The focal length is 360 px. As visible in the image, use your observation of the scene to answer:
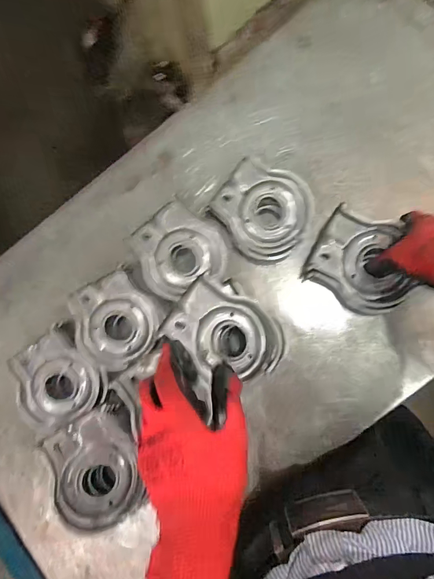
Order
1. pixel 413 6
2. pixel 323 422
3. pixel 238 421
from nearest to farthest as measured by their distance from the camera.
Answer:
1. pixel 238 421
2. pixel 323 422
3. pixel 413 6

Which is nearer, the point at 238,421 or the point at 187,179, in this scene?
the point at 238,421

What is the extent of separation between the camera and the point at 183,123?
0.537 meters

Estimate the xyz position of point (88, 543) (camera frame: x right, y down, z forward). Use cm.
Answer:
(-17.3, 34.3, 48.9)

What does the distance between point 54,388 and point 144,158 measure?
0.351 m

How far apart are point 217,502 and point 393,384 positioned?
0.318 metres

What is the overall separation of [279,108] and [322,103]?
6.3cm

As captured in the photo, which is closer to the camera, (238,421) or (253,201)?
(238,421)

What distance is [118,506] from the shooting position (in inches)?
16.94

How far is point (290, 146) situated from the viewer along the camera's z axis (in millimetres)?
523

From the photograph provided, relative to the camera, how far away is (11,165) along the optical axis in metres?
0.917

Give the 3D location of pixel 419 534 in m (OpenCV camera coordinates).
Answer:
(0.165, 0.199, 0.294)

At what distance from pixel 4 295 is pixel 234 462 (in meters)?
0.439

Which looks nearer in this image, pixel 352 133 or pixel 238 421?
pixel 238 421

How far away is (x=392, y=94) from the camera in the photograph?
1.665 feet

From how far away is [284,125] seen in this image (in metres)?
0.528

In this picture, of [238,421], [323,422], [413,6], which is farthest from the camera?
[413,6]

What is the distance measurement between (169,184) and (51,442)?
37.9 centimetres

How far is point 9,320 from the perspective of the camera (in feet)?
1.749

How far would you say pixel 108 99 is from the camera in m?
1.099

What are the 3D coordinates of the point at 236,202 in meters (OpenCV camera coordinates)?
(0.027, -0.117, 0.484)

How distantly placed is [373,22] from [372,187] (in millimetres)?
243

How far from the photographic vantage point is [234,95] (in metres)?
0.528
